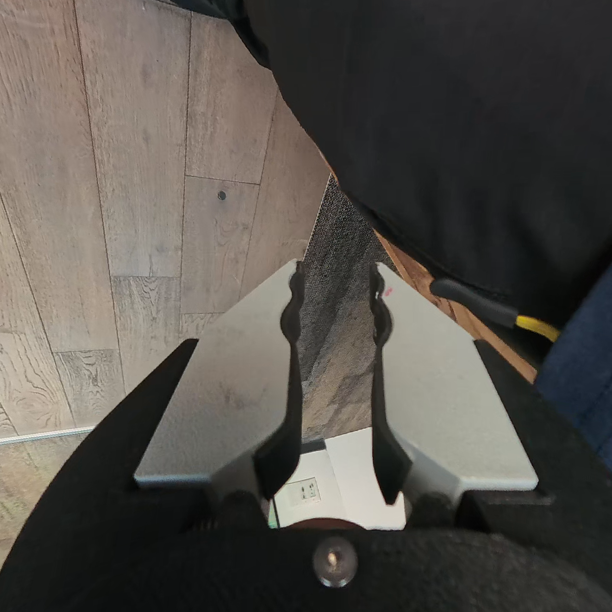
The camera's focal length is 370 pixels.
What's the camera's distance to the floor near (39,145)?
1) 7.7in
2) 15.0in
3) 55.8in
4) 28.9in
4
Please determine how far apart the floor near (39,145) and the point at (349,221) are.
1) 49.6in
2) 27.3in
2
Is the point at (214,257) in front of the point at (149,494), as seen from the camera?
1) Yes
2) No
2
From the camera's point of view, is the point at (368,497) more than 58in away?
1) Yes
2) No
1
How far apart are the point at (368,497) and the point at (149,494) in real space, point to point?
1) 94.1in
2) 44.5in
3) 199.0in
1
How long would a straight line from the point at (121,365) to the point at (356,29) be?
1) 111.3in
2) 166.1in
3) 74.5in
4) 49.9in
4
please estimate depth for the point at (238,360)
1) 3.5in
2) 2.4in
1
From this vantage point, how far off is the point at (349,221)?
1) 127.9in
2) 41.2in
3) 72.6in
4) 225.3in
2
